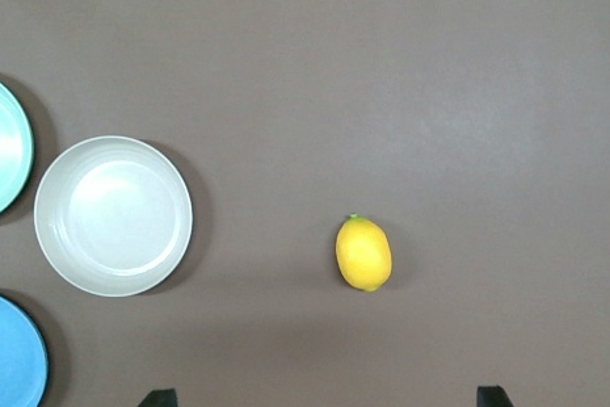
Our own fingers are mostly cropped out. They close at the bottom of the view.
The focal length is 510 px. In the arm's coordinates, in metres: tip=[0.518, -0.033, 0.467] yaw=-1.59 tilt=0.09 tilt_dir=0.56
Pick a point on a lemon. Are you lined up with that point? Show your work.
Lemon: pixel (364, 254)
Where the gripper would land: (368, 248)
Gap right in the image ≈ -0.005 m
Gap up in the image ≈ -0.006 m
Image right, in the arm's axes = (cos(yaw), sin(yaw)) = (cos(-1.59), sin(-1.59)) = (-0.019, -1.000)
Image up, in the arm's axes = (-sin(yaw), cos(yaw)) = (1.000, -0.019)
Move = gap right · image right + gap up · image up = -0.005 · (-0.019, -1.000) + (-0.006) · (1.000, -0.019) = (-0.006, 0.005) m
Target = tip + move = (0.518, -0.033) + (-0.006, 0.005) = (0.512, -0.028) m
Distance to move = √((-0.006)² + 0.005²) = 0.008 m
Lined up (within 0.02 m)? 0.008 < 0.02, so yes
